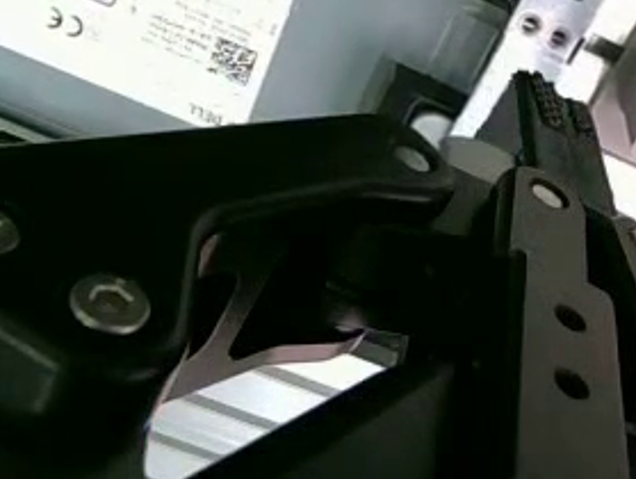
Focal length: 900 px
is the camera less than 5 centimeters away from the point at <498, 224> no
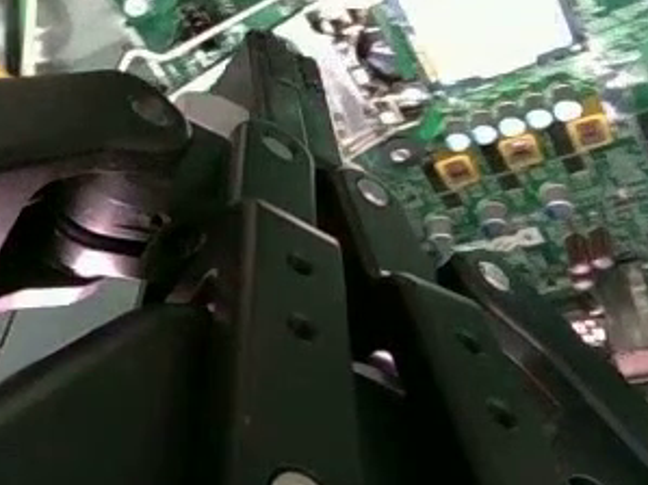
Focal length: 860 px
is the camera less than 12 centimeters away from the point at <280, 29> no
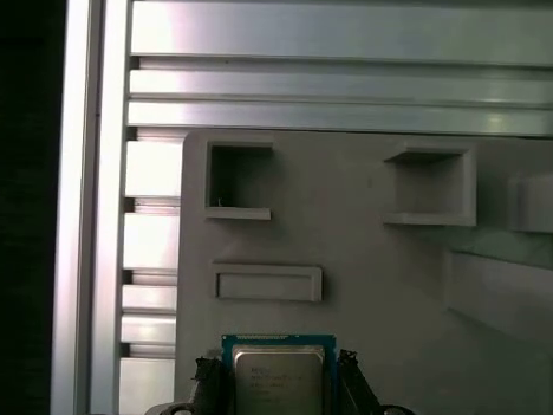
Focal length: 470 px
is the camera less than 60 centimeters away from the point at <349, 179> yes
